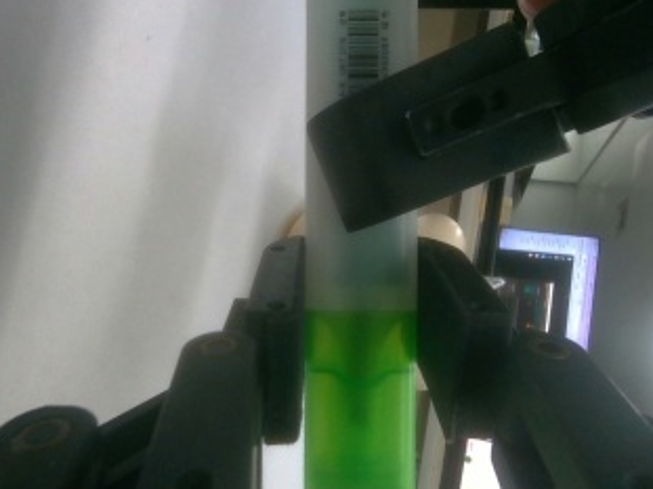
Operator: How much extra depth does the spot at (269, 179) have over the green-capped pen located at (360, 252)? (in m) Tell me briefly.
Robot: Estimated 0.161 m.
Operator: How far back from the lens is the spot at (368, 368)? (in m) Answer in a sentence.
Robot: Its depth is about 0.078 m.
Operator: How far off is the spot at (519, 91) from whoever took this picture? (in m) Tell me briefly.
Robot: Depth: 0.062 m.
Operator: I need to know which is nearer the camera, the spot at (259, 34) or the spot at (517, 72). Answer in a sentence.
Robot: That's the spot at (517, 72).
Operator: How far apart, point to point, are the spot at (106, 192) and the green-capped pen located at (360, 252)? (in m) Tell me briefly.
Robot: 0.094 m or so.
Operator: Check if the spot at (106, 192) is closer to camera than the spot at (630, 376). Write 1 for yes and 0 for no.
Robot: 1
